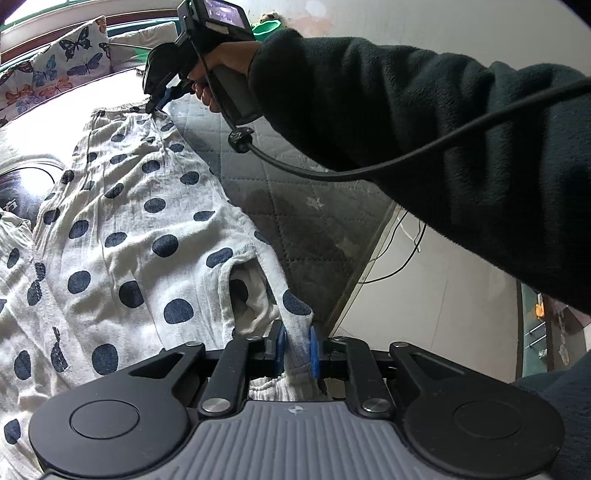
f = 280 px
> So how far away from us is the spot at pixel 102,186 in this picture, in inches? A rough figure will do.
9 inches
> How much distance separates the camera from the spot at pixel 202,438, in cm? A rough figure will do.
5 centimetres
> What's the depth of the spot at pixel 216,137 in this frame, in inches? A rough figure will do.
13 inches
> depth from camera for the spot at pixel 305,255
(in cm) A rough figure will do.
24 centimetres
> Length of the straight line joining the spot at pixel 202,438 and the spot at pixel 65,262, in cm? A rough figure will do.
20 centimetres
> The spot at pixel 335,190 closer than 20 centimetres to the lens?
no
